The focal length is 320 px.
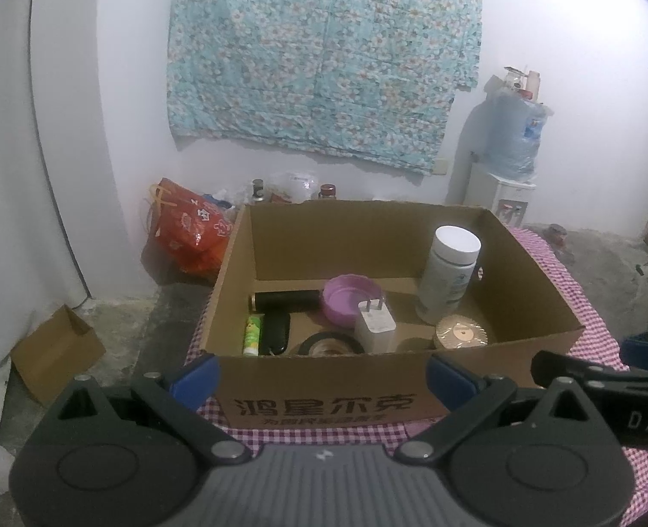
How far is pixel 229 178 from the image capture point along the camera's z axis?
1408 millimetres

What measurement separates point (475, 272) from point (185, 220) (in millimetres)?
817

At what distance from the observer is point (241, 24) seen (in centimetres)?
100.4

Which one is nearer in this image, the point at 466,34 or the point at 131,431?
the point at 131,431

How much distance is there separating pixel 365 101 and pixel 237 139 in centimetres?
58.2

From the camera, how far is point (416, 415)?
239 mm

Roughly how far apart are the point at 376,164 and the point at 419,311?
1.235 meters

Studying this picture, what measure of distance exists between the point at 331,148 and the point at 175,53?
2.726 feet

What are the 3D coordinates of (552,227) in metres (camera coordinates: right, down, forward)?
(1.410, -0.240, 1.600)

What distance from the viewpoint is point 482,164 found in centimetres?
141.0

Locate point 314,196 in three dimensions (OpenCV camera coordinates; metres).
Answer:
(-0.044, -0.317, 1.479)

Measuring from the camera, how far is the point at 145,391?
7.6cm

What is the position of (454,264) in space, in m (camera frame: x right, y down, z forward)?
(0.125, 0.000, 0.288)

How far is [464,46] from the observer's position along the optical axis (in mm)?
1115

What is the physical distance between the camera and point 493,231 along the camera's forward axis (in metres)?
0.344

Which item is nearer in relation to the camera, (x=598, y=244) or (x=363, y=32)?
(x=363, y=32)

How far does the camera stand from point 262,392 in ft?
0.660

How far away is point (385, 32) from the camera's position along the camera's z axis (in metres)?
1.084

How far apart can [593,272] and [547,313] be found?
1.792 metres

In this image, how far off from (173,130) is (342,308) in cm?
126.7

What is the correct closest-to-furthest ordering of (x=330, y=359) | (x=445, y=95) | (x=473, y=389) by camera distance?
(x=473, y=389) → (x=330, y=359) → (x=445, y=95)

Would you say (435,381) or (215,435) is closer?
(215,435)

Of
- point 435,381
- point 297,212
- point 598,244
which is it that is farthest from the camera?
point 598,244
